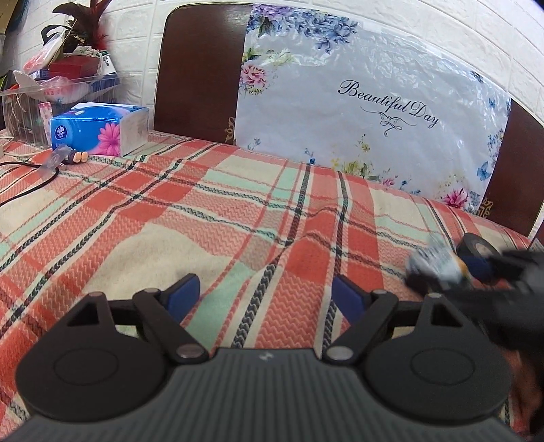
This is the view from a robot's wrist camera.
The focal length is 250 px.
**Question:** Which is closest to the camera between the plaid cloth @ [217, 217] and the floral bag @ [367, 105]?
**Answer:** the plaid cloth

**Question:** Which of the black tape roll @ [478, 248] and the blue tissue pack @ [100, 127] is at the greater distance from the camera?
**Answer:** the blue tissue pack

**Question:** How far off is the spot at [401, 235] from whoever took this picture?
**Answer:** 0.235 m

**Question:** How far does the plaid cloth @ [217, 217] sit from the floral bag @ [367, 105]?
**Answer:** 0.283 m

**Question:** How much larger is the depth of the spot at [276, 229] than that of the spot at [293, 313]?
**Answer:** 0.066 m

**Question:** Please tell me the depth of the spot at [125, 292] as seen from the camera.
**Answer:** 0.131 m

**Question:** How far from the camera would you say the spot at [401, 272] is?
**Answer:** 0.188 m

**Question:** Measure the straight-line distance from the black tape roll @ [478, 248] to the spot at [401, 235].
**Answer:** 0.109 m

